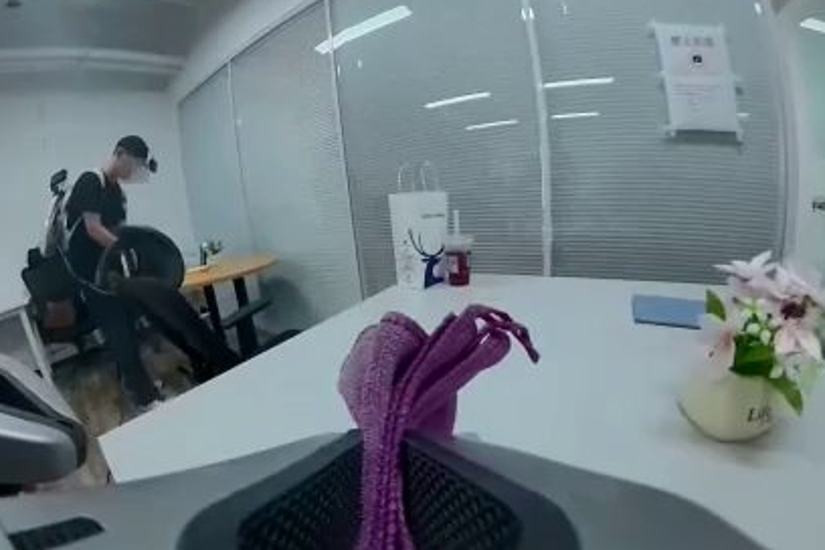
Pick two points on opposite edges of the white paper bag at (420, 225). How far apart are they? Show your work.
Physical size ≈ 16.3 cm
Edge pixels: (391, 225), (445, 225)
Size in the image = 445 - 391 = 54 px
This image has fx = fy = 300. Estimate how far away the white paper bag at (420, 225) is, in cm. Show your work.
Depth = focal length × physical size / size in the image = 300 × 16.3 / 54 = 90.6 cm
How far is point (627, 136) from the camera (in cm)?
99.2
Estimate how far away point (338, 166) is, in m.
1.833
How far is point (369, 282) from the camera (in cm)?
193.1
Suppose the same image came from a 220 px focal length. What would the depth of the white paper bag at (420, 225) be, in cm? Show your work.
Depth = focal length × physical size / size in the image = 220 × 16.3 / 54 = 66.4 cm
